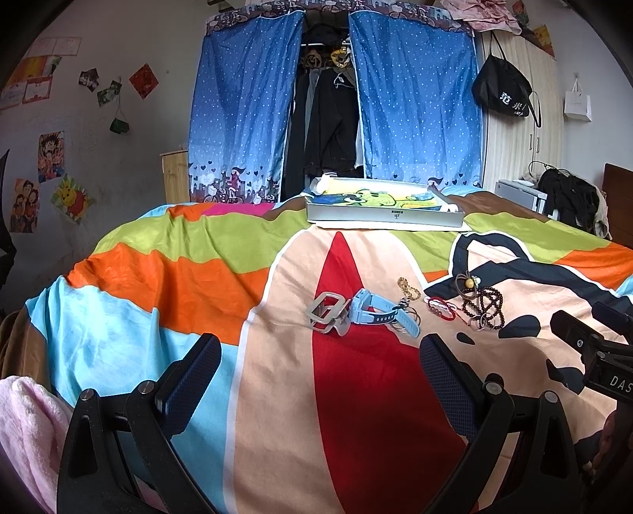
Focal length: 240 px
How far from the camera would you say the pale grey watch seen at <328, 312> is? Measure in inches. 12.6 inches from the camera.
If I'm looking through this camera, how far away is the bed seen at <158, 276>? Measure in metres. Maybe 0.343 metres.
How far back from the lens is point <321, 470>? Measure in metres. Estimated at 0.139 metres.
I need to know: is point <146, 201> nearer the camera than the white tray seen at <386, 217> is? no
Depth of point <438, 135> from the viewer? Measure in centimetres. Estimated at 96.3 centimetres.
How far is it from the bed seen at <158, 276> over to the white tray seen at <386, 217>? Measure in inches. Looks like 17.1 inches.
